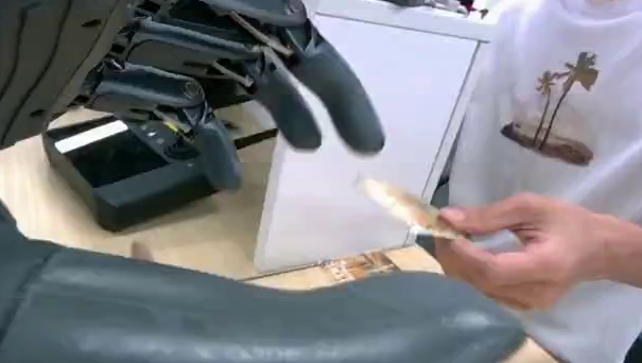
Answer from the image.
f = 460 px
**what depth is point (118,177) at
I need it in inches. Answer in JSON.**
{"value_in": 16.2}

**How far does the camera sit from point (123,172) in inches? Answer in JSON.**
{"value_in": 16.5}

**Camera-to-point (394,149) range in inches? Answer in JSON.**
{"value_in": 16.5}

